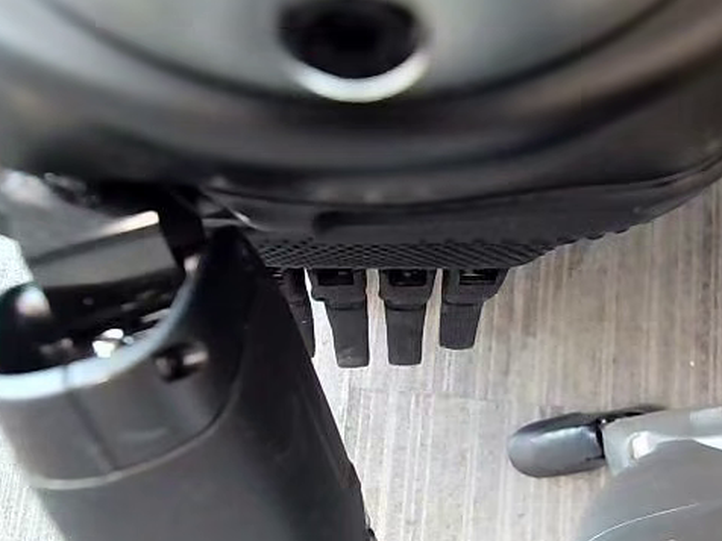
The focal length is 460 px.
1. Relative to pixel (23, 67), how far back does pixel (610, 255) sit? Measure in centimeters. Digits only.
50.6
2. What's the camera's distance to pixel (404, 476)? Measure in centimeters. Digits only.
58.8
3. is pixel (498, 96) further away than 2 cm from cam
Write 1 for yes and 0 for no.
1
4. From where this photo was taken, how far away is pixel (495, 214)? Measure in centimeters. Digits only.
7.0
